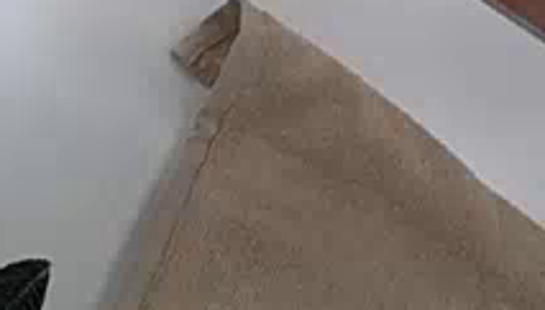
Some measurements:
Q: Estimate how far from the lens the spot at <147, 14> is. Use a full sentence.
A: Measured from the camera, the spot at <147, 14> is 30.7 centimetres away.
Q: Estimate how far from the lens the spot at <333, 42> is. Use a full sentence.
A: Measured from the camera, the spot at <333, 42> is 37.0 centimetres away.
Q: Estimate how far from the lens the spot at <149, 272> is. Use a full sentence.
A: Measured from the camera, the spot at <149, 272> is 24.6 centimetres away.
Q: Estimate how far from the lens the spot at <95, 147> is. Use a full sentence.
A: Measured from the camera, the spot at <95, 147> is 25.9 centimetres away.
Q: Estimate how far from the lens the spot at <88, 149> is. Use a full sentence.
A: Measured from the camera, the spot at <88, 149> is 25.7 centimetres away.
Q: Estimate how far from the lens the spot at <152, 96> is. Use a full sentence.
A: Measured from the camera, the spot at <152, 96> is 28.6 centimetres away.
